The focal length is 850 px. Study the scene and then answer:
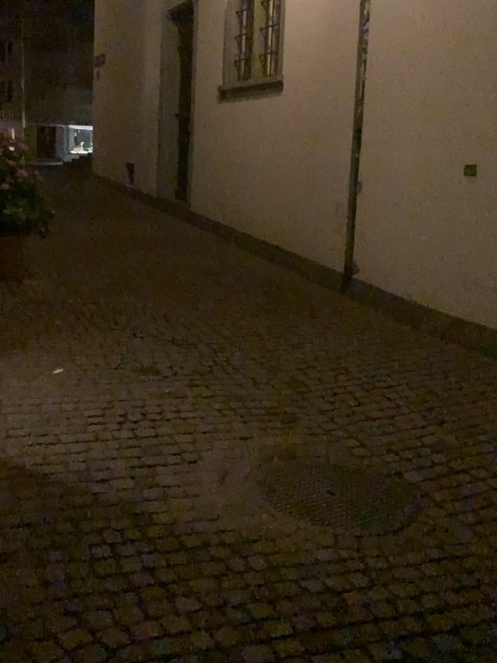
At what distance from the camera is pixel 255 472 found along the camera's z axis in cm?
393

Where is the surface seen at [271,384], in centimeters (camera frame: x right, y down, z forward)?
(13, 31, 504)

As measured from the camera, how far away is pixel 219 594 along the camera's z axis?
2.91 meters

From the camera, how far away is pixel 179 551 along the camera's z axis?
3166 mm

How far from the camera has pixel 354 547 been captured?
334 centimetres

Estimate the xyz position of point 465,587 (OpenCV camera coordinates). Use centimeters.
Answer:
(76, 89, 313)

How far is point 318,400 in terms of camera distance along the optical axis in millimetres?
4846

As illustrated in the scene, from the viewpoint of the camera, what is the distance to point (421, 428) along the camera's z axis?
451 cm

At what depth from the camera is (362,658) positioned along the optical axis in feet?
8.71

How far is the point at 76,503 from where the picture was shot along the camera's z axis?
3.42m

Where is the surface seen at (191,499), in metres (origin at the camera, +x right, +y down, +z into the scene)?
(-0.24, 0.69, 3.59)

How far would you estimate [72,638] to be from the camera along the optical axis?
261 cm
